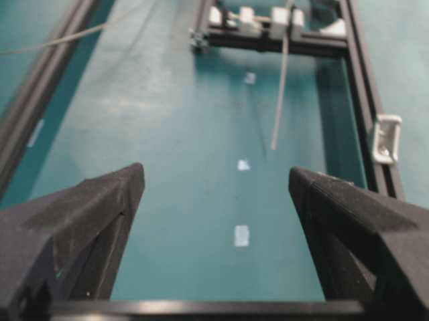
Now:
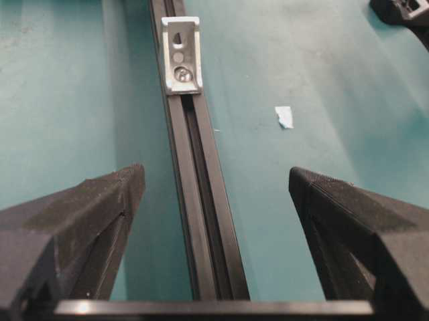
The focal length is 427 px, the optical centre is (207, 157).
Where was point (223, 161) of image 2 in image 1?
hidden
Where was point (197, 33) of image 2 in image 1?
[399, 126]
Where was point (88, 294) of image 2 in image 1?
on the gripper
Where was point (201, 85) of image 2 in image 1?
[396, 159]
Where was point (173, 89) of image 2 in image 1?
[377, 160]
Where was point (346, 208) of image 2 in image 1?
on the gripper
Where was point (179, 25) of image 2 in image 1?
[388, 120]
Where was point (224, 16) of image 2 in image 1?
[401, 109]
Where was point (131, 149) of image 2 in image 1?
hidden
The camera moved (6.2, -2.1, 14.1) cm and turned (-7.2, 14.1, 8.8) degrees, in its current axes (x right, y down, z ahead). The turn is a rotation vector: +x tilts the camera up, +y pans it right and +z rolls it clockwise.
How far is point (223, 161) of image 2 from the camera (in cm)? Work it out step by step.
Same point in image 1: hidden, so can't triangulate
Depth ≈ 24.6 cm
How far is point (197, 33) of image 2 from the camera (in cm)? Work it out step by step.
Same point in image 1: (399, 126)
Lens distortion: small
With the camera's turn undone = (399, 126) rotated by (7.2, -14.1, -8.8) degrees = (275, 56)
Disparity in x = 275 - 197 = 78 px
Pixels from centre = 275 - 207 = 68 px
Depth = (focal length × move right - pixels from centre × move ahead) / disparity = (427 × 6.2 - 68 × 14.1) / 78 = (2647.4 - 958.8) / 78 = 1688.6 / 78 = 21.6 cm
